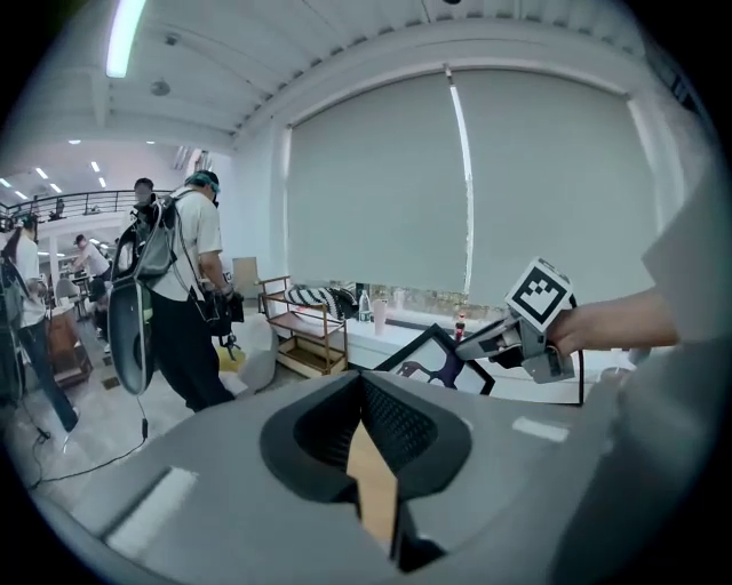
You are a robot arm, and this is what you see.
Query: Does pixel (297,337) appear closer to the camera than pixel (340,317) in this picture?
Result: no
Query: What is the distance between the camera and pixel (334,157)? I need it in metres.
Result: 1.34m
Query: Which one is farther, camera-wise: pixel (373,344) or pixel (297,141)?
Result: pixel (297,141)
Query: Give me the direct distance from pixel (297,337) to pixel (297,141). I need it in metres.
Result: 2.18m
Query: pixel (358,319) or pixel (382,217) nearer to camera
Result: pixel (382,217)
